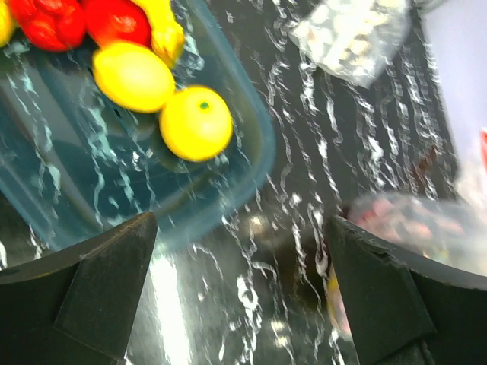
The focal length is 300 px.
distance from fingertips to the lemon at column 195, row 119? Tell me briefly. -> I'd put it at 7.3 inches.
